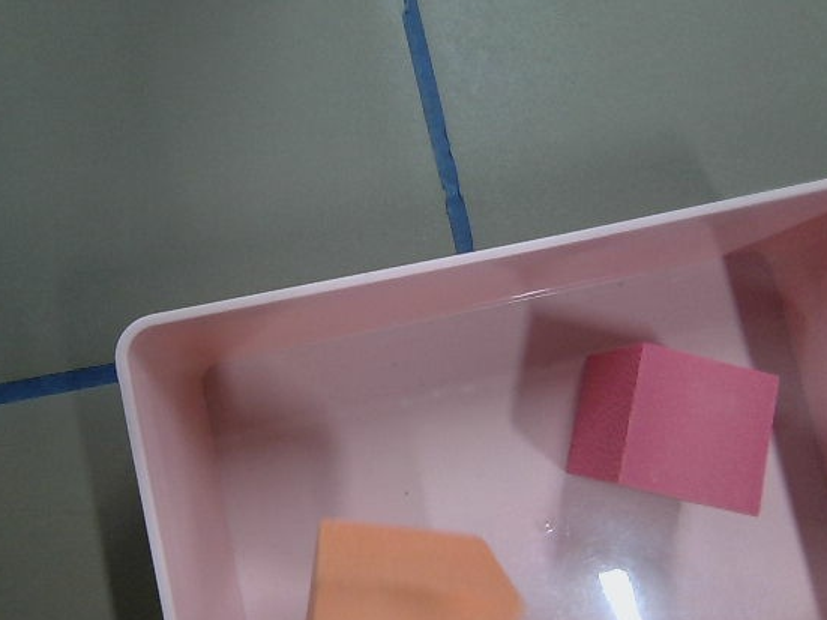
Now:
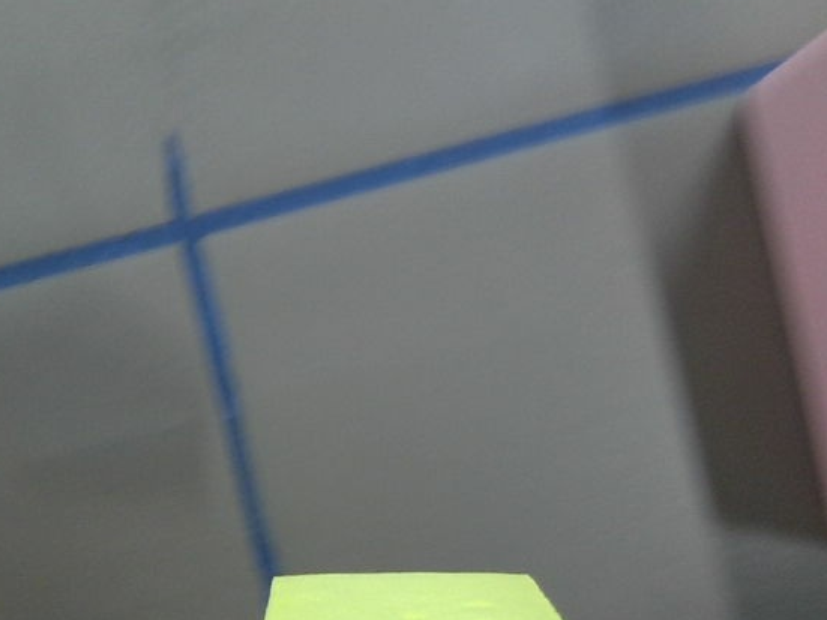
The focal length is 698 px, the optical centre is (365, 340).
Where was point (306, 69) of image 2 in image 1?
out of view
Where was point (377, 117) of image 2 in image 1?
out of view
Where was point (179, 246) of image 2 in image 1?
out of view
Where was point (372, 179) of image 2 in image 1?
out of view
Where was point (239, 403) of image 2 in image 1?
out of view
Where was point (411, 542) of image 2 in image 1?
out of view
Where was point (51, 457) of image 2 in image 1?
out of view
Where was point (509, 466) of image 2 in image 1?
out of view
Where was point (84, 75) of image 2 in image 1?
out of view
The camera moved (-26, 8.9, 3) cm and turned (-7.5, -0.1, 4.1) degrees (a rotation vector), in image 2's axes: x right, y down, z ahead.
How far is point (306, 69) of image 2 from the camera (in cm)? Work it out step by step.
Same point in image 1: out of view, so can't triangulate
Estimated depth ≈ 30.4 cm
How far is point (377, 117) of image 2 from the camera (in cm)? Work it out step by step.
Same point in image 1: out of view, so can't triangulate
Estimated depth ≈ 30.6 cm
